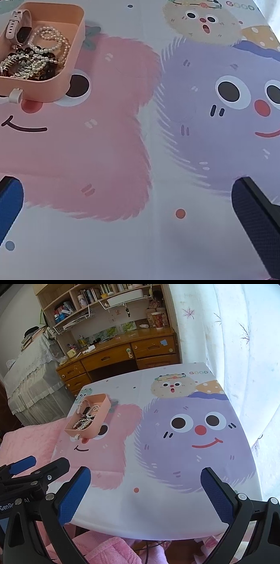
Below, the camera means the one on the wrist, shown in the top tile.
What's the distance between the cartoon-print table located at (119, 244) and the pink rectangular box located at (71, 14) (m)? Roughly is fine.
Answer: 0.38 m
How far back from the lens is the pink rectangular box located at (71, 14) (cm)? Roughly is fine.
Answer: 39 cm
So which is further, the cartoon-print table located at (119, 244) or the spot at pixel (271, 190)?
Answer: the spot at pixel (271, 190)
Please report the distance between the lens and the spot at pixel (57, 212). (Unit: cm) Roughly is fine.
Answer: 29 cm
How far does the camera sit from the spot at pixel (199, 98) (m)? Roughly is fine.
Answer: 0.38 m
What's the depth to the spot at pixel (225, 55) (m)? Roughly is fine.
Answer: 0.43 m
